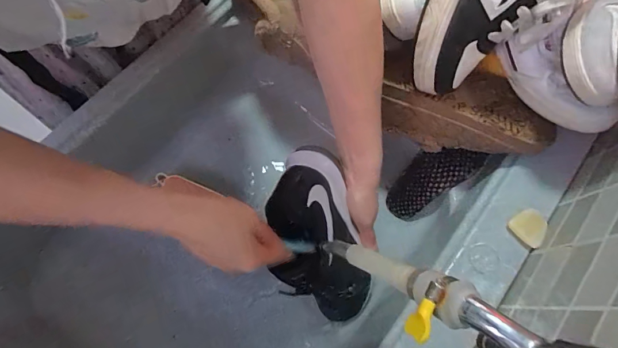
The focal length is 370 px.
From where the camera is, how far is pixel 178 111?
1.905 ft

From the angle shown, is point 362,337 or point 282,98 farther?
point 282,98

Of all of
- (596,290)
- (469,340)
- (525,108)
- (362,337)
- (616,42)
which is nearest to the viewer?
(596,290)

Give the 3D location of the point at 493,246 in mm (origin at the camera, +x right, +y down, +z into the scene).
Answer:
(219, 86, 433)

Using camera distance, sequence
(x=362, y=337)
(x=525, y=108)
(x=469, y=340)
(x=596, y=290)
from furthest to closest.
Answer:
1. (x=362, y=337)
2. (x=525, y=108)
3. (x=469, y=340)
4. (x=596, y=290)

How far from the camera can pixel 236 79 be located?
61.3 cm

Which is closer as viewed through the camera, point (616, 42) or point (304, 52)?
point (616, 42)

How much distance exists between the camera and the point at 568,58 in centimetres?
37.2

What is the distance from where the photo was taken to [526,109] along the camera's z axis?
0.456 m

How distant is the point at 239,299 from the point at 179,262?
0.113 metres

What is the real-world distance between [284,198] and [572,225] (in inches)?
12.58

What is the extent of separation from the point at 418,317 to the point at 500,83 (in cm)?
36.5

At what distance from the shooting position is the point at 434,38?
1.279 feet

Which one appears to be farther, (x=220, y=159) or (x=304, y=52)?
(x=220, y=159)

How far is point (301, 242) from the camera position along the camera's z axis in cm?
42.6

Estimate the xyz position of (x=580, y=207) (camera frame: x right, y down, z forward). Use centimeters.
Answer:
(30.3, 3.7, 40.7)

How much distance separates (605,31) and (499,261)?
26.0 centimetres

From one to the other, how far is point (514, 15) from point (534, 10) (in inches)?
0.66

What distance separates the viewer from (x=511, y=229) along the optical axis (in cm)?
43.7

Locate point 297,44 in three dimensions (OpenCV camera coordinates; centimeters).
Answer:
(-1.6, -17.4, 49.0)

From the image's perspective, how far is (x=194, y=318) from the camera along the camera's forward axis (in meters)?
0.568

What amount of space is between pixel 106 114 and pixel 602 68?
58.6cm

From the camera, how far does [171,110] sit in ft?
1.883
